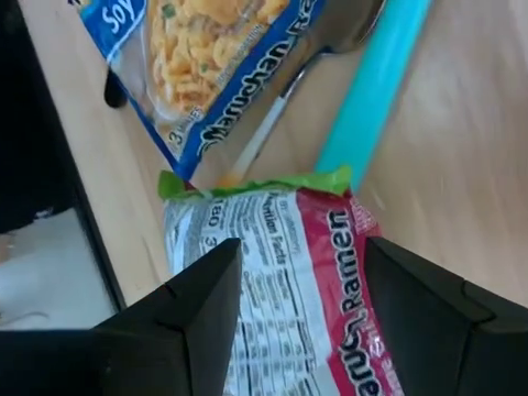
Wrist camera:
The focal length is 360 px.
Operator: Is the gripper currently to the right of the ramen packet at pixel (194, 51), so that it must move left? Answer yes or no.
Robot: yes
Operator: Wrist camera view: which way, up or down, to aim the gripper at the silver spoon at pixel (338, 33)?
Robot: up
Operator: Need the vertical delta between the gripper's pointing axis and the ramen packet at pixel (194, 51) in end-effector coordinates. In mm, please. No need to be exact. Count down as positive.
Robot: -59
